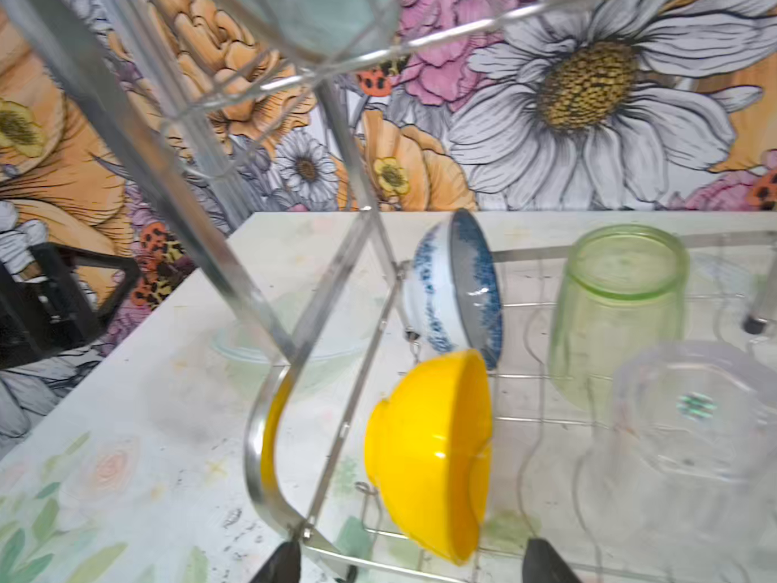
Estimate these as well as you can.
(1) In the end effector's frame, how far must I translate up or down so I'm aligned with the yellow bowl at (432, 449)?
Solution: Down 35 millimeters
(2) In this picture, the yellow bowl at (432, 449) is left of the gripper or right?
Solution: Right
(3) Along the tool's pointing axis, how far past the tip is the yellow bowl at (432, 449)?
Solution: Roughly 78 millimeters
